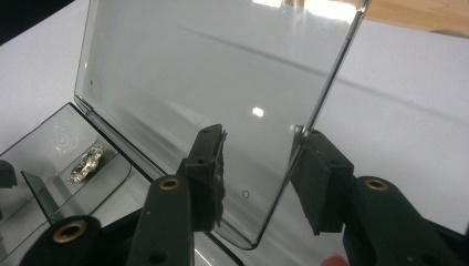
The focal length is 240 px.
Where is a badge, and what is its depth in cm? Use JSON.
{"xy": [85, 163], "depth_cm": 18.6}
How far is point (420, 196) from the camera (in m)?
0.14
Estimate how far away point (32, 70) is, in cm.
32.2
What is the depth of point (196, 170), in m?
0.07
